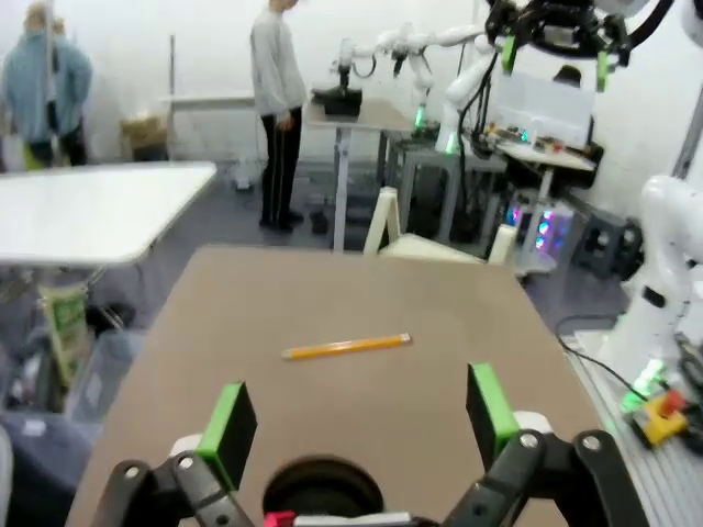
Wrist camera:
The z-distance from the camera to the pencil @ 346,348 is 51.5 centimeters.
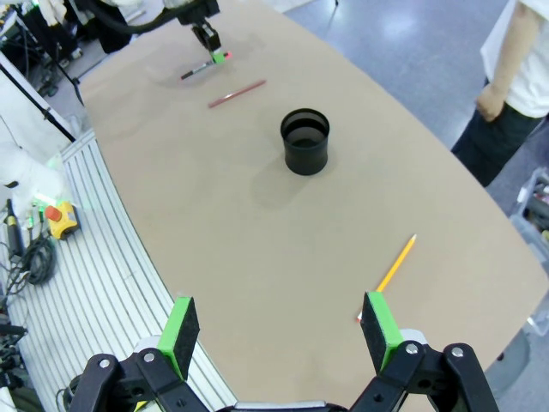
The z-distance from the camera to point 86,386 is 8.4 centimeters.
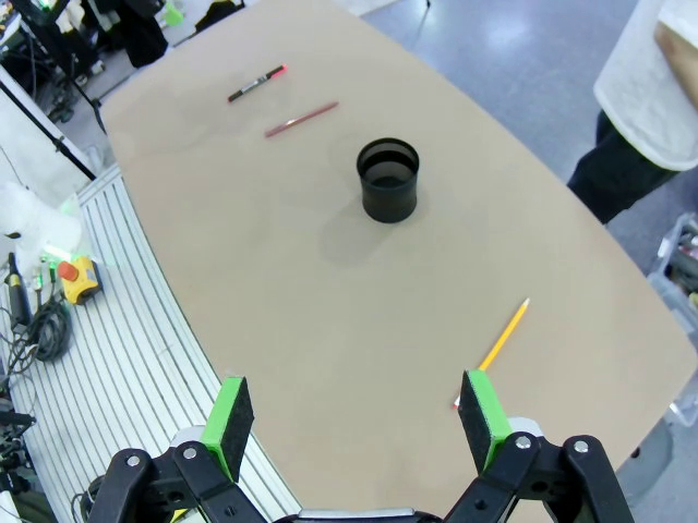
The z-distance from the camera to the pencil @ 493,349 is 49.9 centimeters.
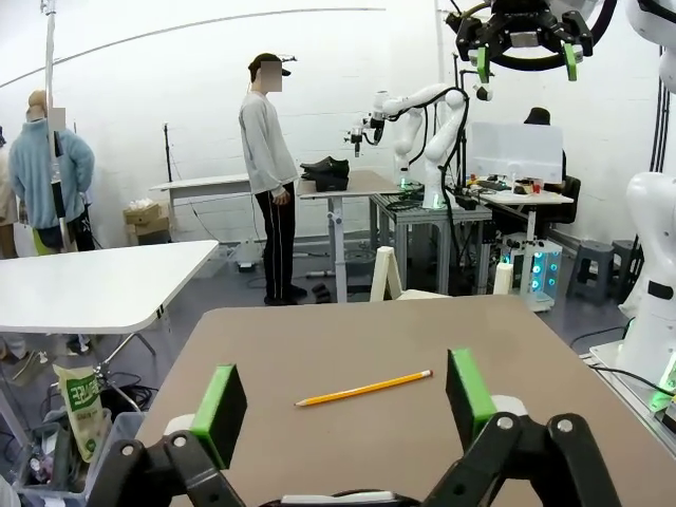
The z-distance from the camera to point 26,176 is 178.6 centimeters.
